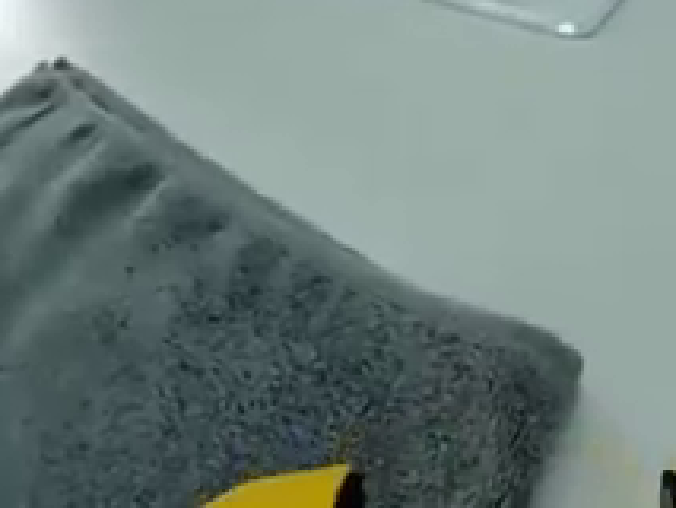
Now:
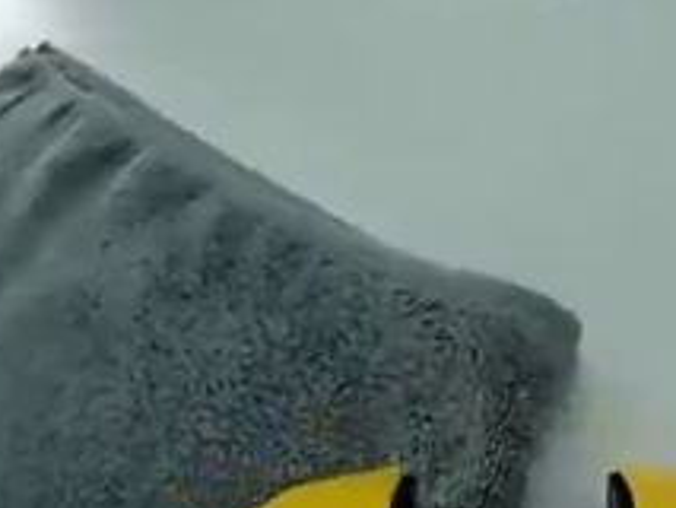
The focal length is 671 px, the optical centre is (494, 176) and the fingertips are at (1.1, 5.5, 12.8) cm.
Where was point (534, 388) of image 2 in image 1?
[543, 415]
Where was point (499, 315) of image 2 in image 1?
[513, 350]
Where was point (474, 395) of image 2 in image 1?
[489, 420]
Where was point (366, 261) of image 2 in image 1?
[386, 295]
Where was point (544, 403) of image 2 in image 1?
[550, 429]
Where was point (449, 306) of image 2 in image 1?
[465, 339]
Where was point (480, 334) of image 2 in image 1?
[496, 367]
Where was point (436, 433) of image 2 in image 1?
[453, 453]
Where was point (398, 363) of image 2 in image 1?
[418, 388]
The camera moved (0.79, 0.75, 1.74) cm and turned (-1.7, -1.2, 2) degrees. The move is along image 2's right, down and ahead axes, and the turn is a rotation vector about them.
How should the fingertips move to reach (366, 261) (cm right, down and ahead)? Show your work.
In image 1: (386, 295)
Lens distortion: small
Without the rotation = (386, 295) rotated by (1.7, 1.2, -2) degrees = (405, 278)
Disparity in x = 405 − 366 = 39 px
Pixels from centre = 405 − 494 = -89 px
Depth = (focal length × move right − pixels from centre × move ahead) / disparity = (671 × 0.79 − (-89) × 1.74) / 39 = (530.09 − (-154.86)) / 39 = 684.95 / 39 = 17.6 cm
Right of the camera = (x − centre x) × depth / focal length = (366 − 494) × 17.6 / 671 = -3.4 cm
Down from the camera = (y − centre y) × depth / focal length = (261 − 176) × 17.6 / 671 = 2.2 cm
From the fingertips = (right, down, depth) − fingertips = (-3.4, 2.2, 17.6) − (1.1, 5.5, 12.8) = (-4.5, -3.3, 4.8) cm
Between the fingers? no
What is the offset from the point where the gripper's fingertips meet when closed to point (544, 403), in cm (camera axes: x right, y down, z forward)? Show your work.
In image 1: (550, 429)
Lens distortion: significant, but it mostly cancels in the depth
Without the rotation = (550, 429) rotated by (1.7, 1.2, -2) degrees = (572, 405)
Disparity in x = 572 − 544 = 28 px
Pixels from centre = 572 − 494 = 78 px
Depth = (focal length × move right − pixels from centre × move ahead) / disparity = (671 × 0.79 − 78 × 1.74) / 28 = (530.09 − 135.72) / 28 = 394.37 / 28 = 14.1 cm
Right of the camera ≈ 1.1 cm
Down from the camera ≈ 5.0 cm
From the fingertips = (right, down, depth) − fingertips = (1.1, 5.0, 14.1) − (1.1, 5.5, 12.8) = (0.0, -0.5, 1.3) cm
Between the fingers? maybe
